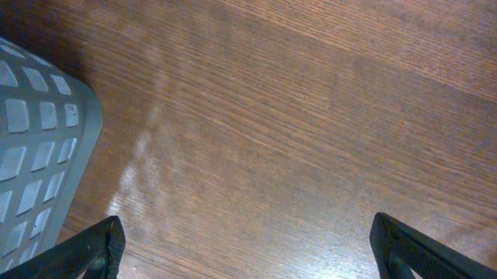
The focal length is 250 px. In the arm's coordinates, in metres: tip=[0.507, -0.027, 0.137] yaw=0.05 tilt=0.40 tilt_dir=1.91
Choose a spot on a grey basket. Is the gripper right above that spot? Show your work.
Grey basket: pixel (50, 108)
Where the gripper would land: (265, 164)
Offset right in the picture: about -0.149 m
Offset up in the picture: about 0.048 m
Picture right, in the arm's axes = (cos(yaw), sin(yaw)) = (cos(0.05), sin(0.05)) = (0.999, 0.050)
Picture up, in the arm's axes = (-sin(yaw), cos(yaw)) = (-0.050, 0.999)
Move = offset right * picture right + offset up * picture up = -0.149 * (0.999, 0.050) + 0.048 * (-0.050, 0.999) = (-0.151, 0.041) m
New position = tip + move = (0.507, -0.027) + (-0.151, 0.041) = (0.356, 0.014) m
Distance to move = sqrt((-0.151)^2 + 0.041^2) = 0.156 m
Lined up (within 0.02 m)? 0.156 >= 0.02, so no
